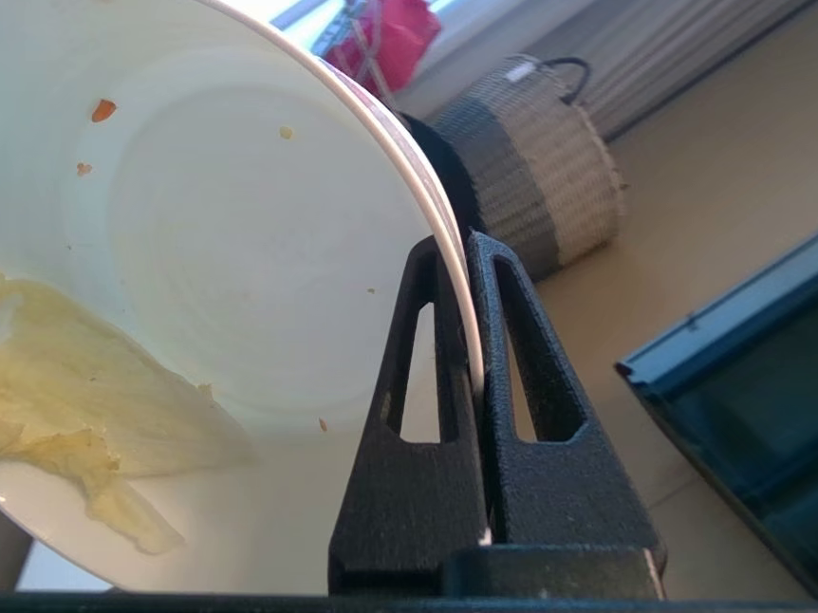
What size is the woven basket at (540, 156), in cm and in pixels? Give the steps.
Actual span: about 39.0 cm
Opposite edges: (496, 68), (589, 251)
Span in pixels = sqrt((589 - 496)^2 + (251 - 68)^2) = 205 px
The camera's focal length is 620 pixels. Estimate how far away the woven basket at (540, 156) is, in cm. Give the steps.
Distance = focal length * actual span / span in pixels = 620 * 39.0 / 205 = 118.0 cm
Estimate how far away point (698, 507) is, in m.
0.75
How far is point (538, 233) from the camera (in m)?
1.11
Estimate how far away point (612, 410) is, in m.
0.91
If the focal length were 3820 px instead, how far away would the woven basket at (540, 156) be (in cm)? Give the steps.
Distance = focal length * actual span / span in pixels = 3820 * 39.0 / 205 = 726.7 cm
